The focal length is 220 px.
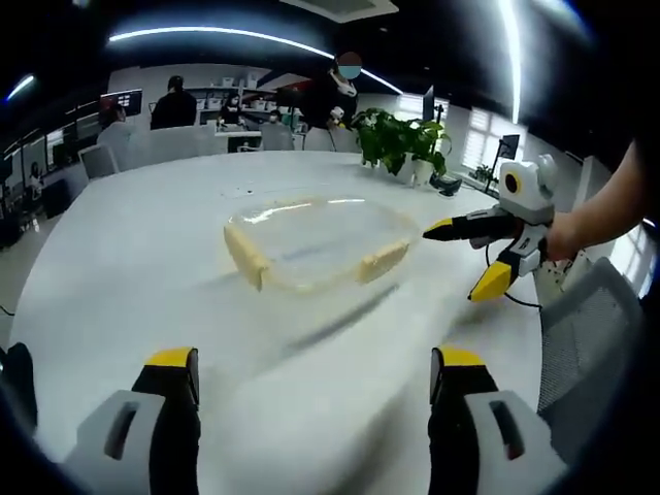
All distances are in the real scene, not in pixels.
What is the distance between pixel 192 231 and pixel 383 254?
0.859ft

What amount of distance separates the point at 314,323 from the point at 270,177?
467mm

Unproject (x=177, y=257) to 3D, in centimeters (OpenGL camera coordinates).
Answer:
(-17.7, -1.0, -21.9)

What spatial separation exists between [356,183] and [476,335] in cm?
53.9

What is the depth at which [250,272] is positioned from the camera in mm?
129

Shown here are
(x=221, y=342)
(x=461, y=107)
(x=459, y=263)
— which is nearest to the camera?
(x=221, y=342)

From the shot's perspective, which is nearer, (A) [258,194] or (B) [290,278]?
(B) [290,278]

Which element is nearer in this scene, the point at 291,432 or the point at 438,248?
the point at 291,432

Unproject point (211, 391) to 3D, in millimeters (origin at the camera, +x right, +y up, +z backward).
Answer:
(-76, -95, -108)

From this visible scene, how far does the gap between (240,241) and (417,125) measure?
0.808 m

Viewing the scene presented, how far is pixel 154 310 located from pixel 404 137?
2.580ft

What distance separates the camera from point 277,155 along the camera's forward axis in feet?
2.996

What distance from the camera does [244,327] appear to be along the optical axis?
0.531 ft

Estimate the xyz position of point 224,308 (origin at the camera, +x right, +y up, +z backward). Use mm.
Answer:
(-90, -53, -173)

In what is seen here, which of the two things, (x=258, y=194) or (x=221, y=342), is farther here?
(x=258, y=194)

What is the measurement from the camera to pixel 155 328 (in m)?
0.134

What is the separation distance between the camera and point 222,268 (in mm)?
218

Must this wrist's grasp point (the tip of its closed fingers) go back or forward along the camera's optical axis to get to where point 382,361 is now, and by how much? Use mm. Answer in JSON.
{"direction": "forward", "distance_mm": 28}

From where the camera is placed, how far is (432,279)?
0.258 metres

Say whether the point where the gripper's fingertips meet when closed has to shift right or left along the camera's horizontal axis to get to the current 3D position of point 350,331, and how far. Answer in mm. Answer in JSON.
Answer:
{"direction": "right", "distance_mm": 23}

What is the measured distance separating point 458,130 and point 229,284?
6.257 meters

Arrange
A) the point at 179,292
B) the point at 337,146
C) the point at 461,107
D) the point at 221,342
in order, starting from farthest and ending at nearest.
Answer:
1. the point at 461,107
2. the point at 337,146
3. the point at 179,292
4. the point at 221,342

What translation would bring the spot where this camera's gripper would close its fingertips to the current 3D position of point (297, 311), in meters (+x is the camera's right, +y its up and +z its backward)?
(-0.023, -0.005, -0.063)

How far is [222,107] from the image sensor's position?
3.955 meters

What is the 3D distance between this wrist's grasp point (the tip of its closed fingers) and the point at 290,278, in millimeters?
38

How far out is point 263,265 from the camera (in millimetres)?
120

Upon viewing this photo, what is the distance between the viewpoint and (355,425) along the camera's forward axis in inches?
4.14
